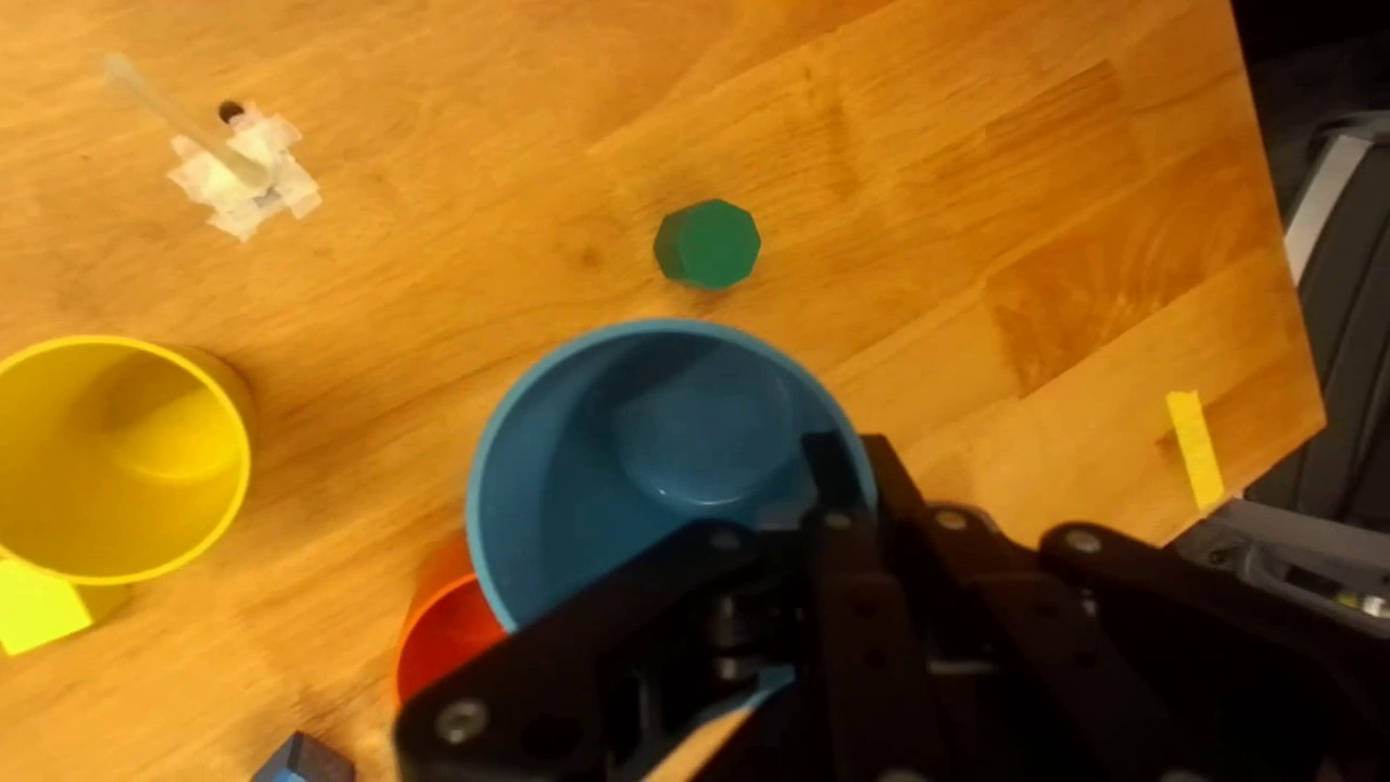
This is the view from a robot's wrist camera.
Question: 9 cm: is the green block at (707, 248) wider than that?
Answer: no

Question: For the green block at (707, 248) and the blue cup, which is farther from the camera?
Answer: green block

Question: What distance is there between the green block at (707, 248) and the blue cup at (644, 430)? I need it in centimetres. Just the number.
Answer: 13.6

